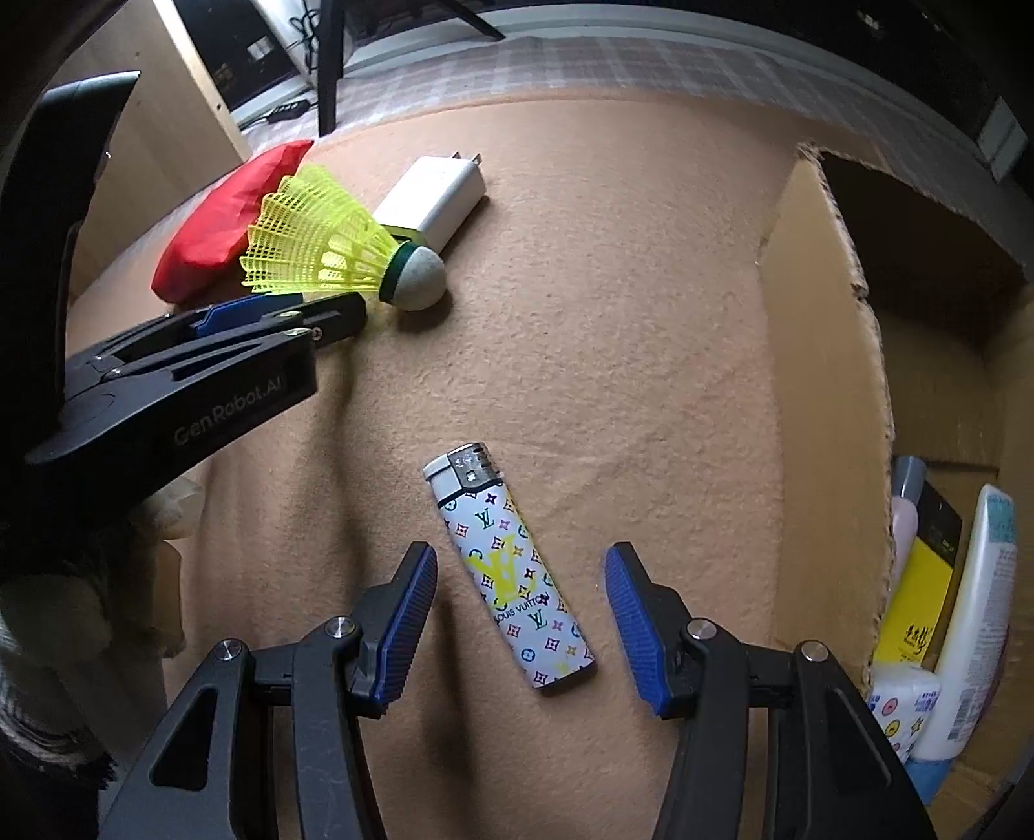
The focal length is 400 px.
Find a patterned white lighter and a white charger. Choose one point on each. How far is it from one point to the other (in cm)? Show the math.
Patterned white lighter: at (515, 585), depth: about 11.8 cm
White charger: at (436, 194), depth: about 14.0 cm
Offset in the image plane: about 15.2 cm
Depth offset = 14.0 - 11.8 = 2.2 cm
Straight-line distance = sqrt(offset in the image plane^2 + depth offset^2) = sqrt(15.2^2 + 2.2^2) = 15.4 cm
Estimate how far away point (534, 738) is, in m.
0.11
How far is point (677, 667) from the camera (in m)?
0.07
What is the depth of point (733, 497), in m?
0.12
